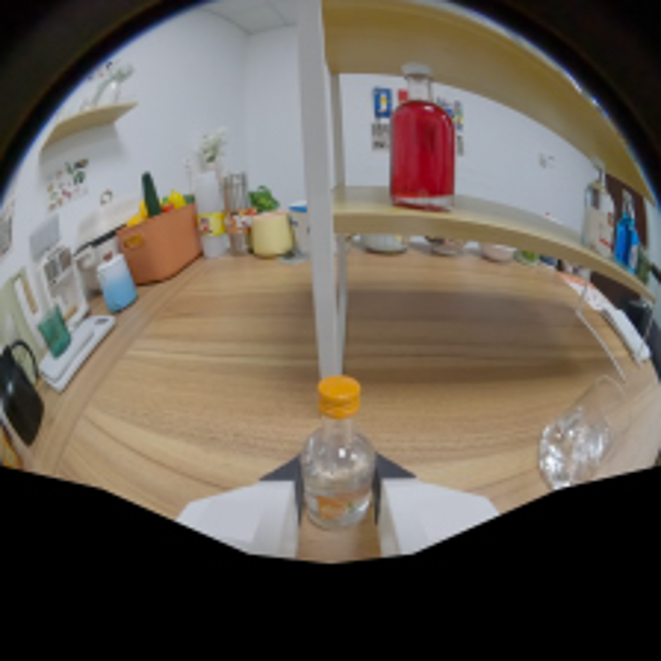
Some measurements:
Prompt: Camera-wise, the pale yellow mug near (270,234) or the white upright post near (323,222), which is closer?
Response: The white upright post

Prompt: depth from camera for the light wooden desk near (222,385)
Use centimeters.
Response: 24.0 centimeters

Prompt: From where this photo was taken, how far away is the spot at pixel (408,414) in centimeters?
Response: 20.5 centimeters

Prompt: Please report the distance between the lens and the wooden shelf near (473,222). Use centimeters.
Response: 10.7 centimeters

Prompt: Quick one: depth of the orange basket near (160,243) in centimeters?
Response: 43.5 centimeters

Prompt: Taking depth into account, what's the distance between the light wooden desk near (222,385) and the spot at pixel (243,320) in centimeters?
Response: 11.9 centimeters

